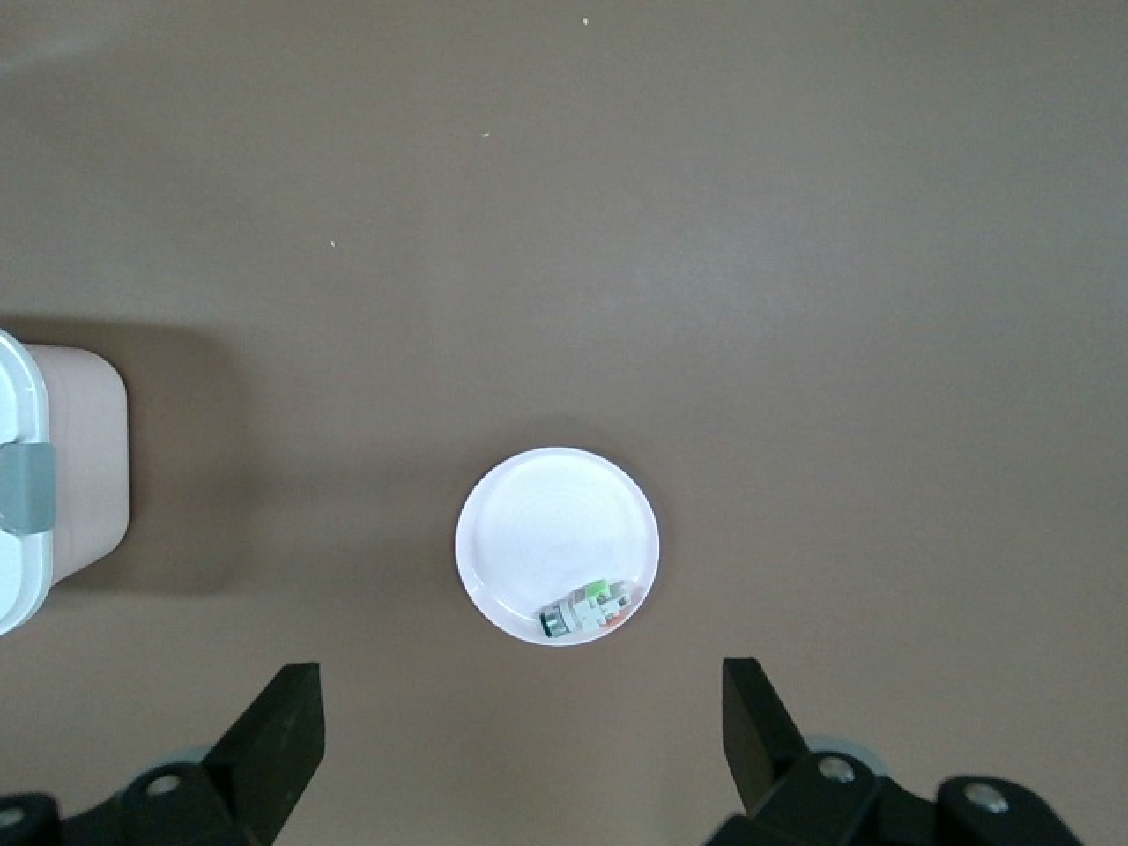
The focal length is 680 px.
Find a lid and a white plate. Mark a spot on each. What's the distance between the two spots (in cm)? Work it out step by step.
Lid: pixel (25, 436), depth: about 47.8 cm
White plate: pixel (554, 520), depth: about 63.0 cm
Offset across the image: about 38.0 cm
Depth offset = 63.0 - 47.8 = 15.2 cm
Total distance = sqrt(offset across the image^2 + depth offset^2) = sqrt(38.0^2 + 15.2^2) = 40.9 cm
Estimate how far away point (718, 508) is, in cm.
62.6
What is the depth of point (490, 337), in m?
0.614
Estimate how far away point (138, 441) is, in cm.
62.7
